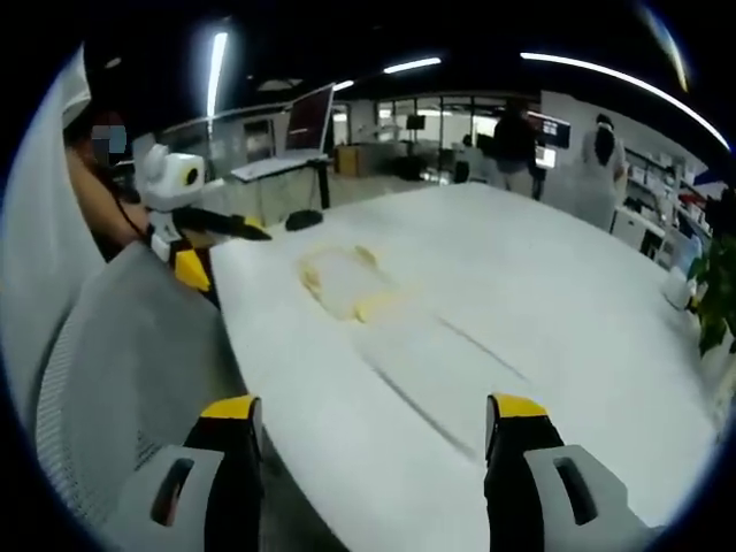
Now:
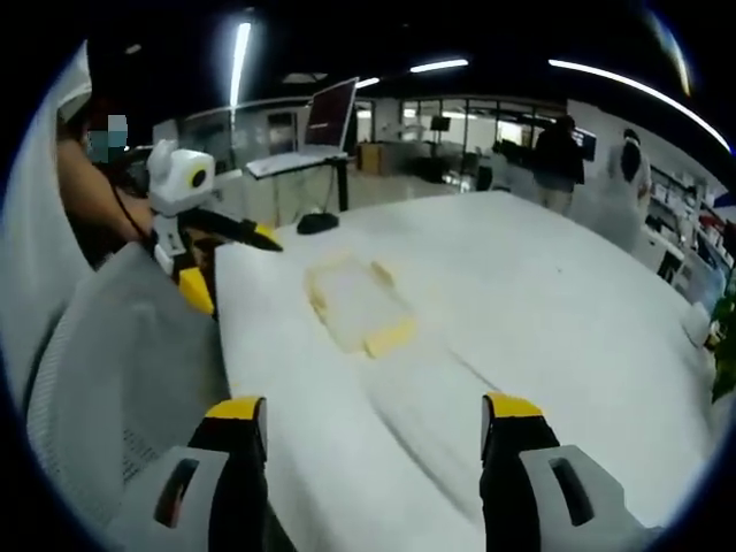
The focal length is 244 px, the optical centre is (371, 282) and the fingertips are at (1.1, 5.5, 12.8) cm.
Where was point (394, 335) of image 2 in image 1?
[382, 304]
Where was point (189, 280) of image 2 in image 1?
[185, 260]
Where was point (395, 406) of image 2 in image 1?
[389, 363]
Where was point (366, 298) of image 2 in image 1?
[354, 276]
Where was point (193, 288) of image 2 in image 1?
[190, 268]
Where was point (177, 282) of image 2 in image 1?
[174, 266]
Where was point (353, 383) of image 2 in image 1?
[349, 345]
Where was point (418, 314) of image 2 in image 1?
[403, 288]
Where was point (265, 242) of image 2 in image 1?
[255, 232]
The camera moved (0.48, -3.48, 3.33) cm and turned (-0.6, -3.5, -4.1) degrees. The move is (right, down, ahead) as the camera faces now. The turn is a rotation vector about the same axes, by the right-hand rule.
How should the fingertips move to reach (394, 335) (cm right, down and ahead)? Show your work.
Match in image 1: (382, 304)
Lens distortion: small
Corrected for the turn = (382, 304) rotated by (0.6, 3.5, 4.1) degrees = (395, 303)
Parallax in y = 303 − 335 = -32 px
Pixels from centre = 303 − 282 = 21 px
Depth = (focal length × move down − pixels from centre × move ahead) / parallax = (244 × (-3.48) − 21 × 3.33) / (-32) = (-849.12 − 69.93) / (-32) = -919.05 / (-32) = 28.7 cm
Right of the camera ≈ 2.7 cm
Down from the camera ≈ 6.4 cm
From the fingertips = (right, down, depth) − fingertips = (2.7, 6.4, 28.7) − (1.1, 5.5, 12.8) = (1.6, 0.9, 15.9) cm
Would the fingertips close on that exact spot? no
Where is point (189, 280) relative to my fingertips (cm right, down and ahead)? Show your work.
Match in image 1: (185, 260)
Lens distortion: too large to triangulate
Estimated depth ≈ 17.9 cm
Right of the camera ≈ -16.9 cm
Down from the camera ≈ -0.2 cm
From the fingertips = (right, down, depth) − fingertips = (-16.9, -0.2, 17.9) − (1.1, 5.5, 12.8) = (-18.0, -5.7, 5.1) cm
Would the fingertips close on that exact spot? no
